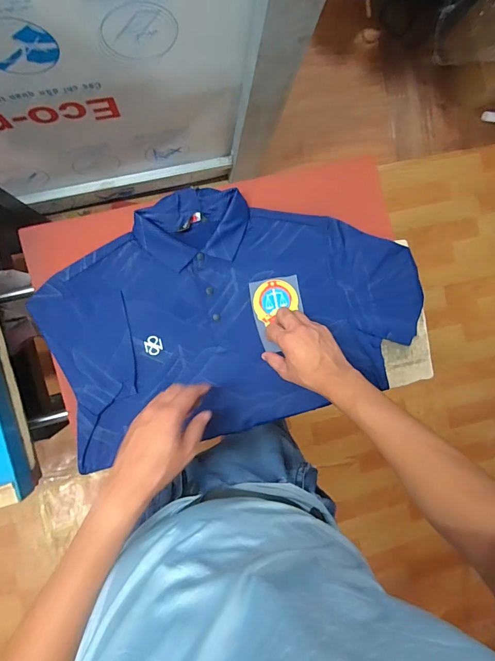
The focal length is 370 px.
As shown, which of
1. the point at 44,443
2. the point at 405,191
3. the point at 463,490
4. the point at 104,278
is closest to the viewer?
the point at 463,490

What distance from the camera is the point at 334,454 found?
1.435 metres

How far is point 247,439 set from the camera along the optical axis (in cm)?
68.4

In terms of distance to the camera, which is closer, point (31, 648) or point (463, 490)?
point (31, 648)

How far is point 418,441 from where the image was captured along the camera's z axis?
422 mm

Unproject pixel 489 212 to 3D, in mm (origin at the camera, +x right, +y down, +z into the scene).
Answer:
(998, -487, 1536)

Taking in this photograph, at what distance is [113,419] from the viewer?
61.1 cm

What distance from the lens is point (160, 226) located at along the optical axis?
59.1cm

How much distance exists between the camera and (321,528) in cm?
39.7

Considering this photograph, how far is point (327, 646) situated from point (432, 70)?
191.5cm

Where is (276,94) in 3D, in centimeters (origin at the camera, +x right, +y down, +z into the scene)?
(6.2, -50.2, 79.0)

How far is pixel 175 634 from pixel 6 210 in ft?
2.931

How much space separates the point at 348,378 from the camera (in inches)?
19.57

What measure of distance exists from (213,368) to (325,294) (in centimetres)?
22.8

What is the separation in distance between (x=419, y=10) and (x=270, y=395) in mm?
1600

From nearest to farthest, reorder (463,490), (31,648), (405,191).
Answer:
(31,648)
(463,490)
(405,191)

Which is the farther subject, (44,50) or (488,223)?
(488,223)

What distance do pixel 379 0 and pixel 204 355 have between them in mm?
1573

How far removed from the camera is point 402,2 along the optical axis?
1.363 m

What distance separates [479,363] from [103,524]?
157.6 centimetres

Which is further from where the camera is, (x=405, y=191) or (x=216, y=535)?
(x=405, y=191)

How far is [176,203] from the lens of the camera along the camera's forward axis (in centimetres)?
60.0

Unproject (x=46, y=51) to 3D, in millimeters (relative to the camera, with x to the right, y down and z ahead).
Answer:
(-351, -484, 647)
